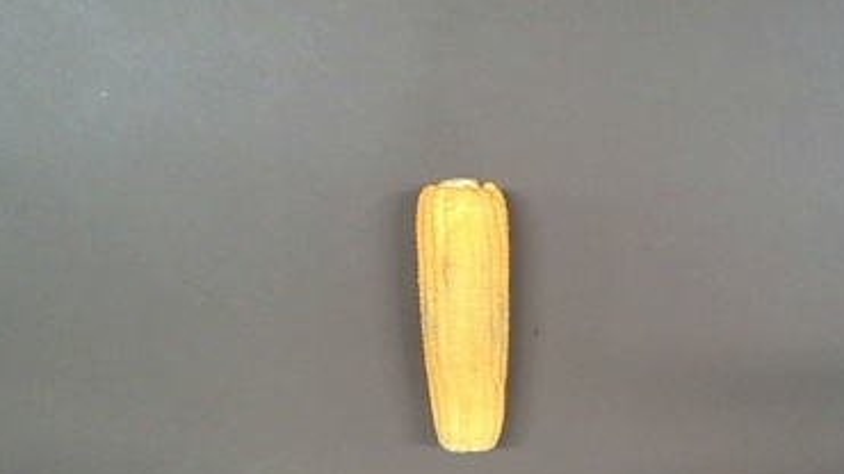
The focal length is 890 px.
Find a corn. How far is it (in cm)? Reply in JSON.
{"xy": [461, 213], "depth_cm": 47.3}
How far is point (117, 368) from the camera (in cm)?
52.6
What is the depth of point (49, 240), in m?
0.51
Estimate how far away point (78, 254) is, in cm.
51.0
